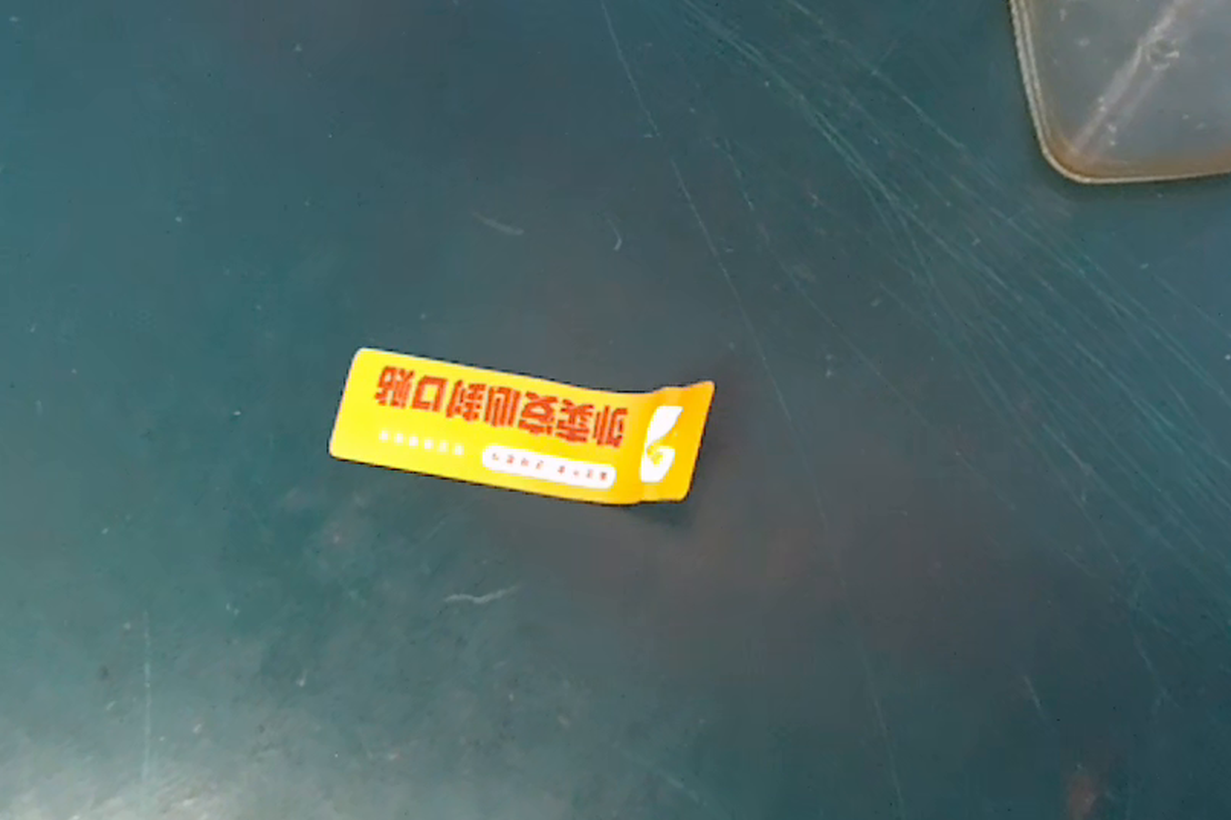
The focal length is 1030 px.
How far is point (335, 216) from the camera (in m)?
0.22
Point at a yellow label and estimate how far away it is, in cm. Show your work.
Position in the image: (510, 432)
Edge pixels: (338, 410), (697, 447)
Size in the image = √((697 − 338)² + (447 − 410)²) = 361 px
Real size ≈ 7.3 cm
Depth = focal length × real size / size in the image = 1030 × 7.3 / 361 = 20.8 cm
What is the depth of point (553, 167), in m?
0.22
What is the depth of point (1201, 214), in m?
0.21
